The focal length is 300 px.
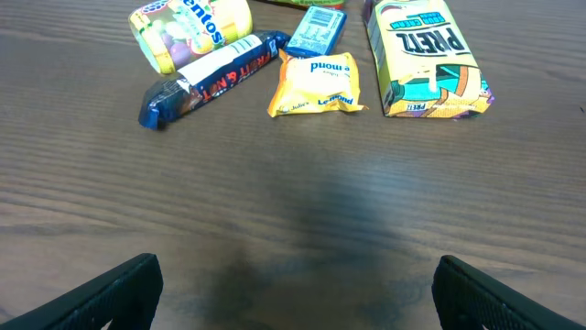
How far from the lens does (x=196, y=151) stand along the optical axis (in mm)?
230

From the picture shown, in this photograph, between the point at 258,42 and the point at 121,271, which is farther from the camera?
the point at 258,42

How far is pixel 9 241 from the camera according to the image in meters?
0.19

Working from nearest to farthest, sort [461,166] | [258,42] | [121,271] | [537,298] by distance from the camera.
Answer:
[121,271] < [537,298] < [461,166] < [258,42]

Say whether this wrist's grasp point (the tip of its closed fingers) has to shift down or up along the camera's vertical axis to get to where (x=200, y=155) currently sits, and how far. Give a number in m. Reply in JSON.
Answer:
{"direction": "up", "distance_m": 0.041}

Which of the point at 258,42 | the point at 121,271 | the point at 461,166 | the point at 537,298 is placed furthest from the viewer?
the point at 258,42

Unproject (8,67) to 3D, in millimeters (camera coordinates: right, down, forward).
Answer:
(-271, -93, 278)

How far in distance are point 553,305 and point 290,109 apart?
0.21 m

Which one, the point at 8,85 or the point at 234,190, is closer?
the point at 234,190

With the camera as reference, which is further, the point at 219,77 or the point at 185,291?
the point at 219,77

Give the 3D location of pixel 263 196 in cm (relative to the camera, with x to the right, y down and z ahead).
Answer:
(-2.3, 2.2, 20.9)

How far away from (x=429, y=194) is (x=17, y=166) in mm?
305

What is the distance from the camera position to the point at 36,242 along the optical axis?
191 mm

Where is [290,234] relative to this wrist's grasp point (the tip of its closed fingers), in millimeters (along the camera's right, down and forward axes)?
(-2, 11, 100)

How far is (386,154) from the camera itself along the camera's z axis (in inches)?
9.00

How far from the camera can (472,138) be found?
23.7cm

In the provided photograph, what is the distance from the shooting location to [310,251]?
189 millimetres

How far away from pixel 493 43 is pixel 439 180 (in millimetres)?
187

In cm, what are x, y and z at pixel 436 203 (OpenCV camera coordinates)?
(9.8, 2.6, 20.7)

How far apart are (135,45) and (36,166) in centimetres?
14.6

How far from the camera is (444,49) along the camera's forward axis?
0.25 meters

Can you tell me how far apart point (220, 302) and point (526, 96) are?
0.982 ft

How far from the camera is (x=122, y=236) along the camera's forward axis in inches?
7.63

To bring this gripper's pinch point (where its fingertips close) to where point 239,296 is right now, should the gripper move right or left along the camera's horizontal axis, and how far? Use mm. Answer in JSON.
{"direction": "left", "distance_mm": 32}

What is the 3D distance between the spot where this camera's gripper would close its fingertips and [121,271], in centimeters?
4.9

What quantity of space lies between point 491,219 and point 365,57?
0.18 meters

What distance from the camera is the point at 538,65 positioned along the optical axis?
28.3 centimetres
